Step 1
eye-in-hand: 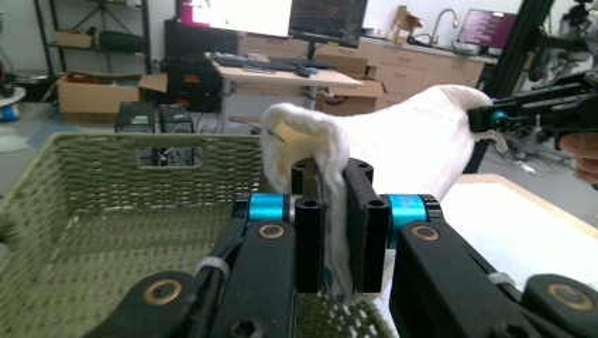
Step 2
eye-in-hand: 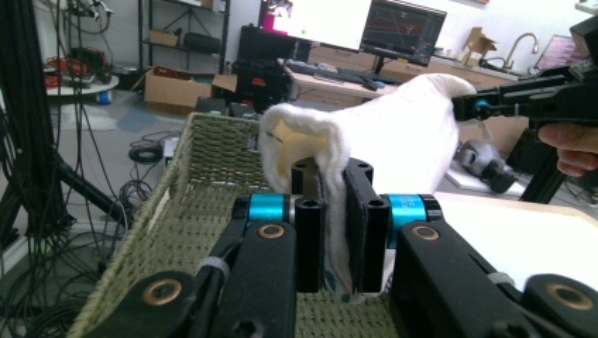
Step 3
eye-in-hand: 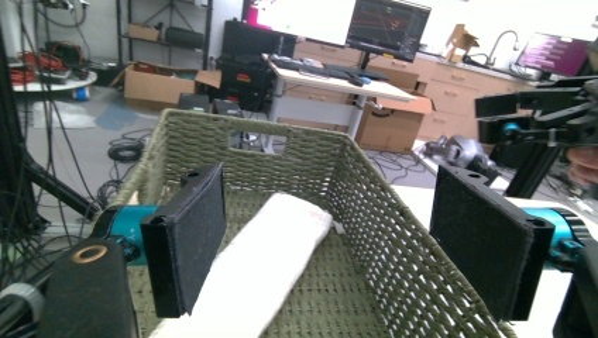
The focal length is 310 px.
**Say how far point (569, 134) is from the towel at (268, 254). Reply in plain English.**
The actual distance between point (569, 134) and the towel at (268, 254) is close to 27.9 cm.

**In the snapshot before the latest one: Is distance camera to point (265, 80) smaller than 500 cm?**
yes

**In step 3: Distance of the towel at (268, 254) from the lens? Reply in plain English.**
In camera coordinates, the towel at (268, 254) has a depth of 32.6 cm.

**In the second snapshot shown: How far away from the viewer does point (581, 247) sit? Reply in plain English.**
The photo places point (581, 247) at a depth of 56.9 cm.

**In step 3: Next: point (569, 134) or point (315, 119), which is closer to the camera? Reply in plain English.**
Between point (569, 134) and point (315, 119), the one that comes first in depth is point (569, 134).

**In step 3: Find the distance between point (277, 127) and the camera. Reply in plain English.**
In camera coordinates, point (277, 127) has a depth of 43.3 cm.

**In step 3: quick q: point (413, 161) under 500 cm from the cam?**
yes

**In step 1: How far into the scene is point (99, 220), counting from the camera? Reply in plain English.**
Relative to the camera, point (99, 220) sits at a depth of 39.9 cm.

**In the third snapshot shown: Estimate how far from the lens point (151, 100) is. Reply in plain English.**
Looking through the camera, point (151, 100) is about 236.7 cm away.

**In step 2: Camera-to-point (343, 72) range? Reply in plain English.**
The camera sees point (343, 72) at a depth of 191.8 cm.

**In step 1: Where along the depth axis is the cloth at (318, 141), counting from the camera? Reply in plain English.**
The distance between the lens and the cloth at (318, 141) is 11.1 cm.

